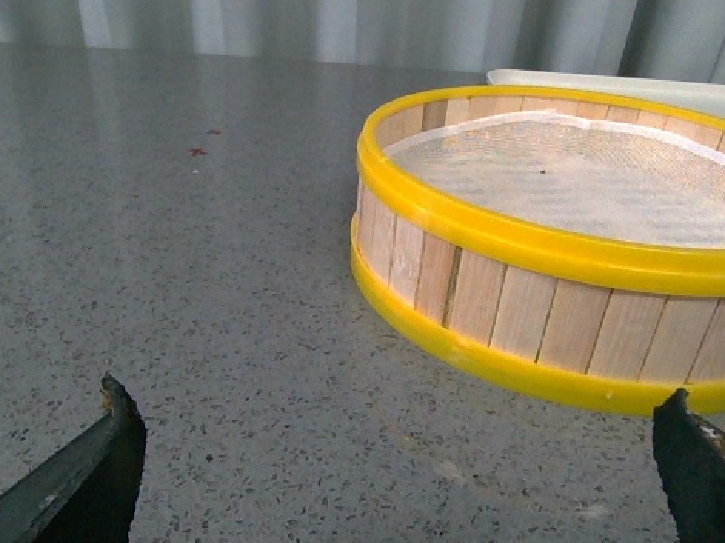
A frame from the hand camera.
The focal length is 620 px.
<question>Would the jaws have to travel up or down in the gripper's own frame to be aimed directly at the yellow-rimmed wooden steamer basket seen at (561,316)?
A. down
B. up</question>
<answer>A</answer>
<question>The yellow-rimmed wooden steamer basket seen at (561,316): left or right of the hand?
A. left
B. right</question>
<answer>B</answer>
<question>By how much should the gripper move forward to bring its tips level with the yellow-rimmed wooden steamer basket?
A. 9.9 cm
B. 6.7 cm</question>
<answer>A</answer>
